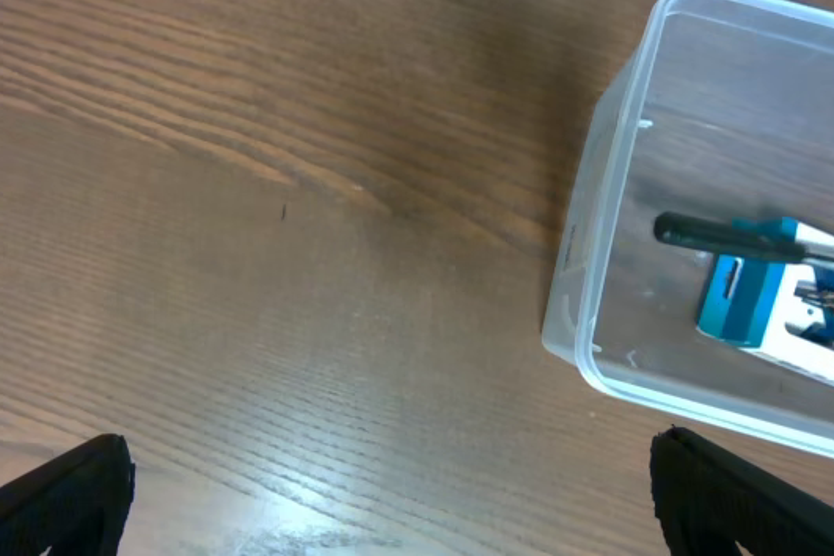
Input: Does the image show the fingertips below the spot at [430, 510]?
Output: no
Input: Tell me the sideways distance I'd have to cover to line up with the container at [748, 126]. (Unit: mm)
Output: right: 213
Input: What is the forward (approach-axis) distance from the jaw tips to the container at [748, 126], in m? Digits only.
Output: 0.255
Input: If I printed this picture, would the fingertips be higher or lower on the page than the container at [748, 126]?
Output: lower
